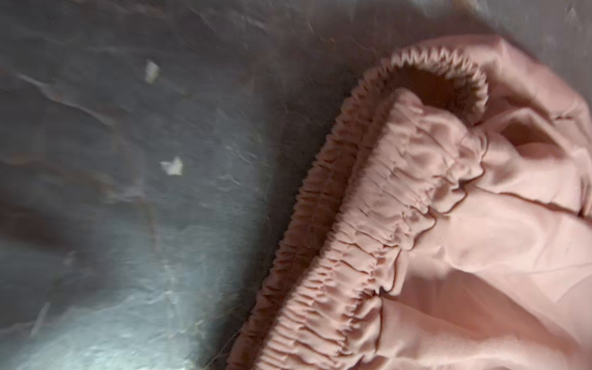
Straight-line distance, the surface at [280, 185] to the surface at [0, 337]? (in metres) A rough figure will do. 0.10 m
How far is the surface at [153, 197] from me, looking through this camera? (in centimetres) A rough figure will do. 13 cm
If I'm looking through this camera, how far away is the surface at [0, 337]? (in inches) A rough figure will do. 4 in
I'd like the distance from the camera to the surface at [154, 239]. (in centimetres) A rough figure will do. 13 cm
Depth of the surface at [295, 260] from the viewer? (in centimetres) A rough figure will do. 15 cm
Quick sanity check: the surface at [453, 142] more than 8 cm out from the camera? yes
